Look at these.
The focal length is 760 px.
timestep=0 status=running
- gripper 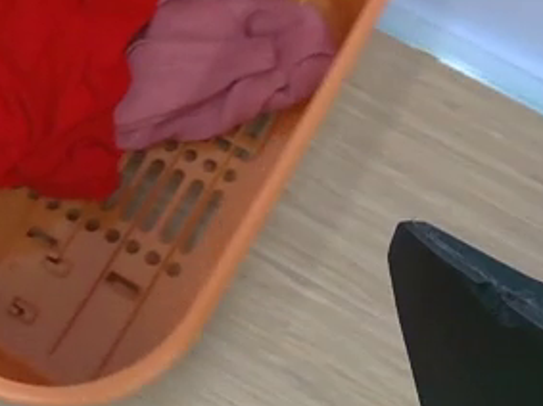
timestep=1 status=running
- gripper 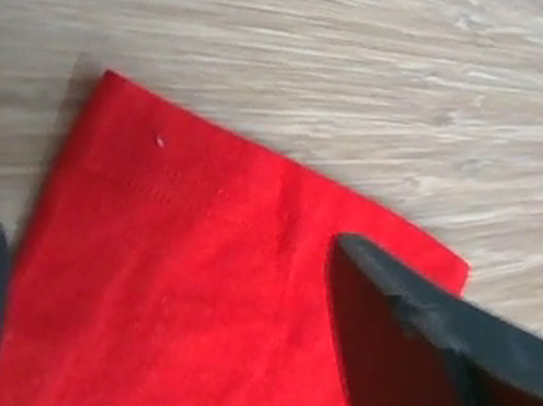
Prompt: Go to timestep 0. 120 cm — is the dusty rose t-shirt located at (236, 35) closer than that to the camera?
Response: Yes

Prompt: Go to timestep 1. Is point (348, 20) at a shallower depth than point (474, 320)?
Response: No

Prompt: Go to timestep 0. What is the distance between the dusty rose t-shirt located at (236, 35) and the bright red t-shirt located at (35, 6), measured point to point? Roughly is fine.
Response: 14 cm

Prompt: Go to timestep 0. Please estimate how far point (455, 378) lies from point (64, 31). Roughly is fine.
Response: 41 cm

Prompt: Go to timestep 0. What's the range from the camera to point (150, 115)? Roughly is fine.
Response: 51 cm

